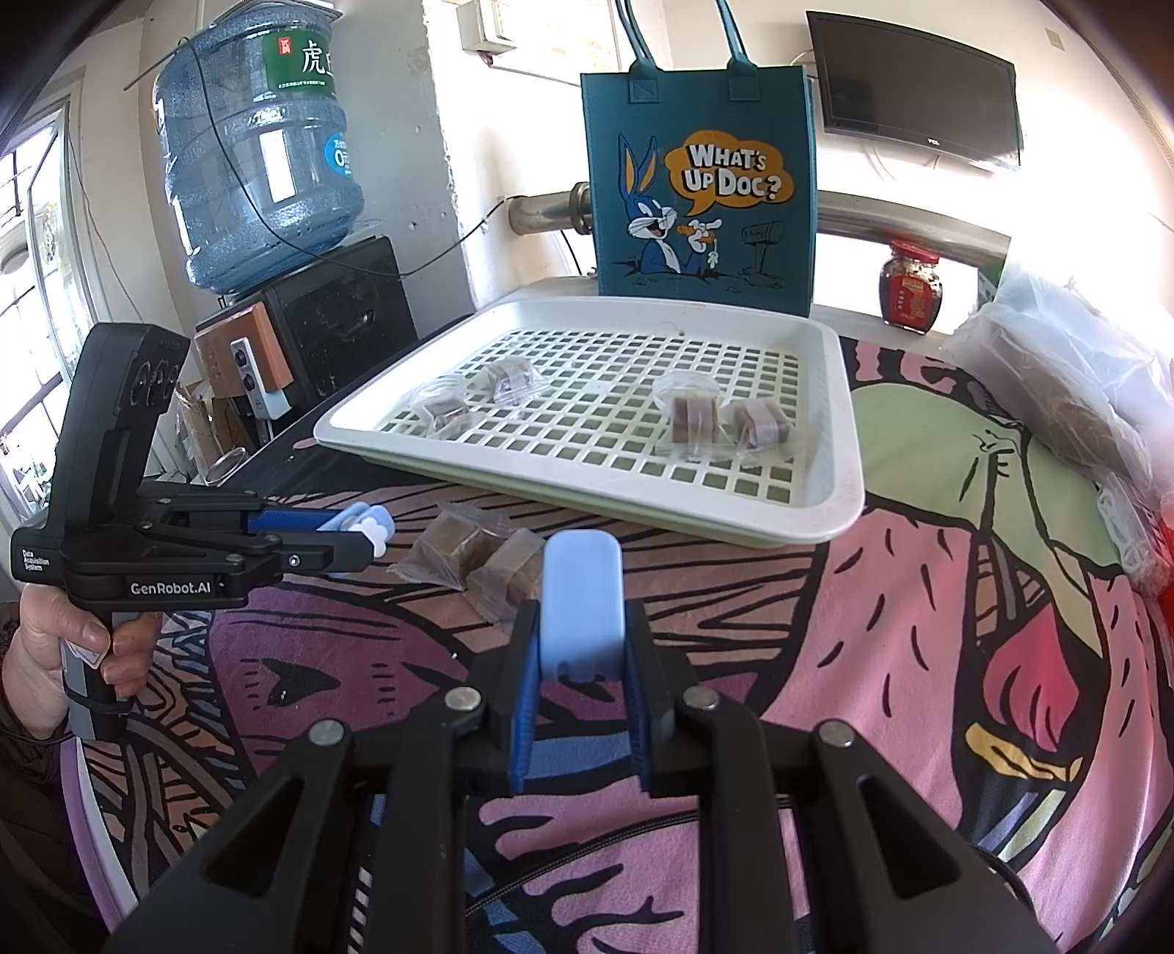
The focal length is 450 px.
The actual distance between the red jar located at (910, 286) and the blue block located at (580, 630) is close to 52.4cm.
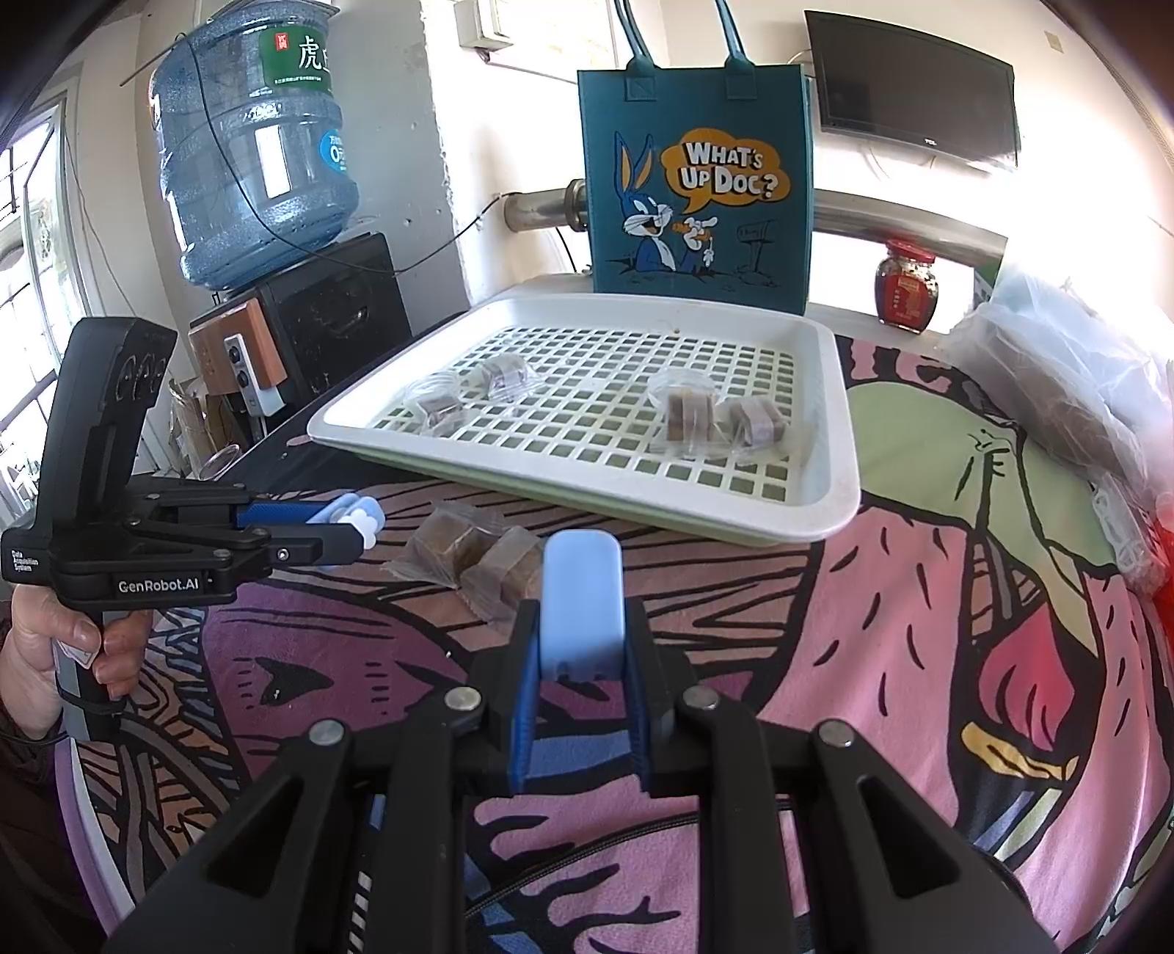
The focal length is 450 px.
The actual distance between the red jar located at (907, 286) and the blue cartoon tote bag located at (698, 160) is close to 27.1cm.
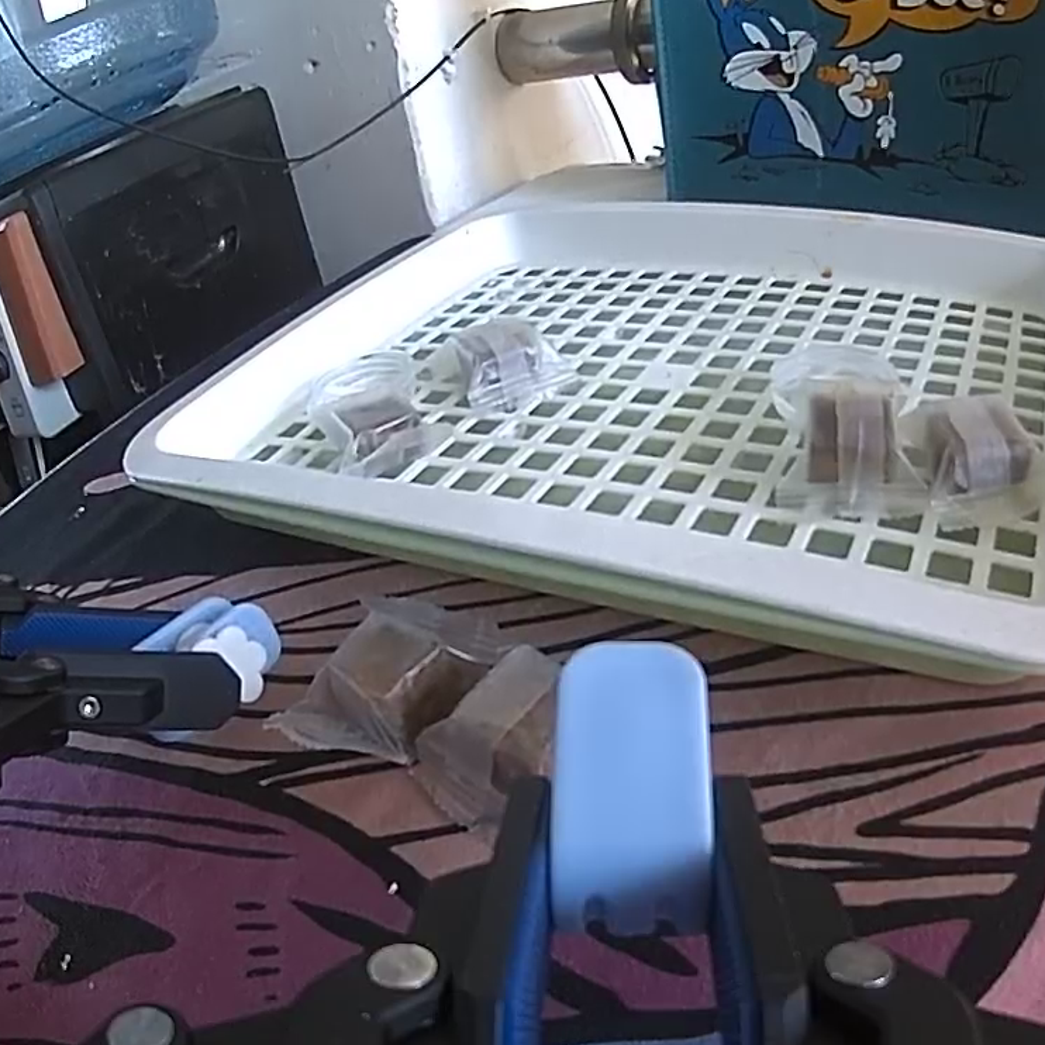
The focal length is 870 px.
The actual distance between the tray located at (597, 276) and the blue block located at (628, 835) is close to 33.7cm.
